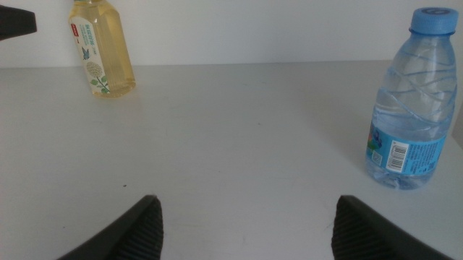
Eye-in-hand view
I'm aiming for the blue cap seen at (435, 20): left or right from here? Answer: right
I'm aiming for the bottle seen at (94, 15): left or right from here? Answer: left
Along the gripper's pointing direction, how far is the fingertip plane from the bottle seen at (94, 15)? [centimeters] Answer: about 38.9 cm
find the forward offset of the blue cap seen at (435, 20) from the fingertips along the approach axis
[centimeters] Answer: about 16.0 cm
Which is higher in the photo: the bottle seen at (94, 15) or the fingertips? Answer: the bottle seen at (94, 15)
